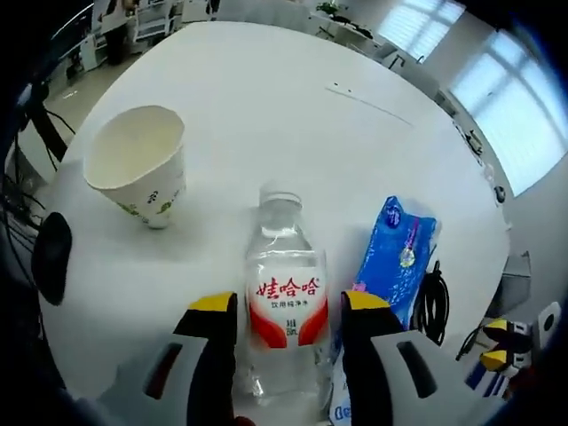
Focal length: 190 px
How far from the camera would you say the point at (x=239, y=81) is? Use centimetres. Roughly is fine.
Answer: Roughly 24cm.
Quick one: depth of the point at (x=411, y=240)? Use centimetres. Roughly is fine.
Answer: Depth: 16cm.
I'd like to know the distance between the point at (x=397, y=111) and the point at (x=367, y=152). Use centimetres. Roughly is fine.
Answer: It comes to 28cm.
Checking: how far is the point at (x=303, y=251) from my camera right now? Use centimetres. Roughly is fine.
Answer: Roughly 11cm.
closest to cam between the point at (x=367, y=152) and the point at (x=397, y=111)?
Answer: The point at (x=367, y=152) is nearer the lens.
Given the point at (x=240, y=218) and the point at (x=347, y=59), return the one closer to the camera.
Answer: The point at (x=240, y=218), I think.
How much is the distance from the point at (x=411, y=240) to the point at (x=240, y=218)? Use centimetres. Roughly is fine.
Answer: I'd say 16cm.
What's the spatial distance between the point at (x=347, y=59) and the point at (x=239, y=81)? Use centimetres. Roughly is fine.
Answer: They're about 52cm apart.
